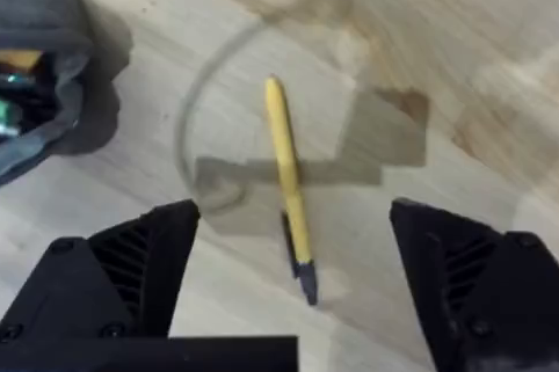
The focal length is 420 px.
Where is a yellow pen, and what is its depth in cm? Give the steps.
Position in the image: (295, 223)
Edge pixels: (271, 77), (309, 303)
Size in pixels = sqrt((309 - 271)^2 + (303 - 77)^2) = 229 px
Real size: about 14.6 cm
Distance = focal length * real size / size in pixels = 420 * 14.6 / 229 = 26.8 cm
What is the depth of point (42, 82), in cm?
22.2
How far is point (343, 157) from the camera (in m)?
0.248
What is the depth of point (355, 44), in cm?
22.7
